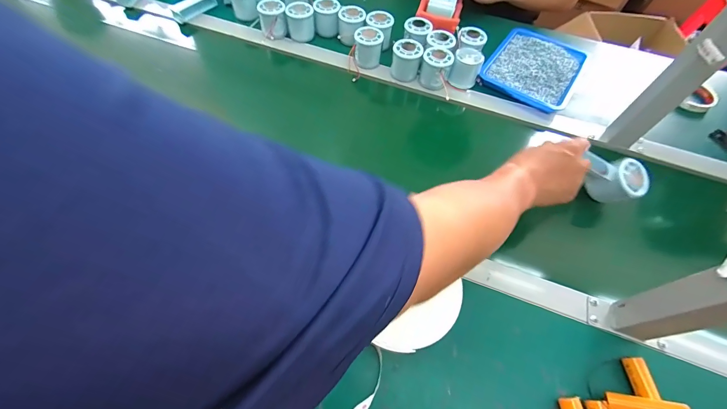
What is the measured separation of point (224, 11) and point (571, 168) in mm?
831

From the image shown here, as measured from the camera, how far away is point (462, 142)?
1.167 metres

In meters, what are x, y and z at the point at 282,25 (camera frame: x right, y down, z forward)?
(-0.175, -0.383, 0.686)

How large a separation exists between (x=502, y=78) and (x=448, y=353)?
52.9 centimetres

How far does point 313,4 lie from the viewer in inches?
26.93

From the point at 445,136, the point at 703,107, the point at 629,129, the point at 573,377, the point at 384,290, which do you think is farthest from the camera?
the point at 445,136

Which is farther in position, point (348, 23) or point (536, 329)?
point (348, 23)

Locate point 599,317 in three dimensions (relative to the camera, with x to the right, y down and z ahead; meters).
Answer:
(0.312, 0.149, 0.424)

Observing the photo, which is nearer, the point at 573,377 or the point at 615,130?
the point at 573,377

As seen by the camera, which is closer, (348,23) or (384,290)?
(384,290)

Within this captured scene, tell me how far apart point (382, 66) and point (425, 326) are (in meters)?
0.524

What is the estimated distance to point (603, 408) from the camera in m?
0.354

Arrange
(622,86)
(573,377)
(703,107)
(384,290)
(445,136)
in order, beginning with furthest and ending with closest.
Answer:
(445,136), (622,86), (703,107), (573,377), (384,290)

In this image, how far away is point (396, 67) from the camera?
633 mm

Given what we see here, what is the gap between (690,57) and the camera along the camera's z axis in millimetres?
450

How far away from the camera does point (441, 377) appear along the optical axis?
38.4 centimetres

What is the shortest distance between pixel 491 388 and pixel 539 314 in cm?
11.4

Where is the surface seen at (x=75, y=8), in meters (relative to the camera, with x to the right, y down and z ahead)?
(-1.169, -0.795, 1.298)

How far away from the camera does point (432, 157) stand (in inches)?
48.17

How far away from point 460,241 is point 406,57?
50.0 centimetres

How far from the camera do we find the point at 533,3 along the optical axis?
2.578 feet

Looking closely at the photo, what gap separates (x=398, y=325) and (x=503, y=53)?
605mm

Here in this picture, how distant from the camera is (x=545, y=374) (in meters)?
0.390
